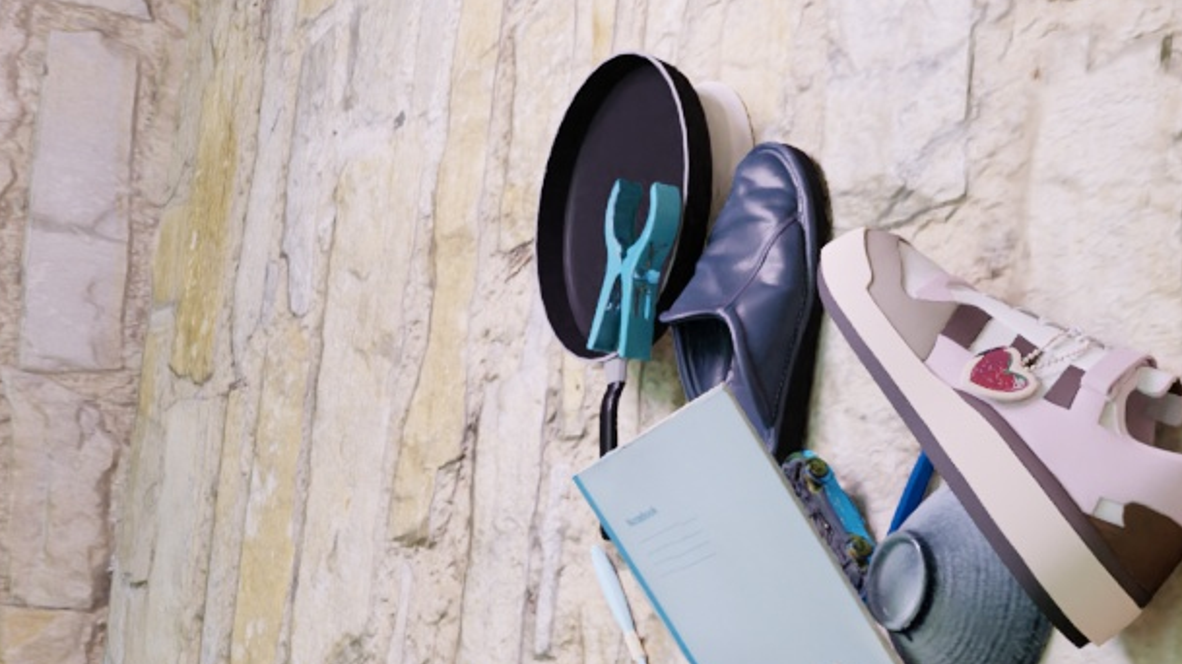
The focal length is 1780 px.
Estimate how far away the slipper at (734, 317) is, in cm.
117.0
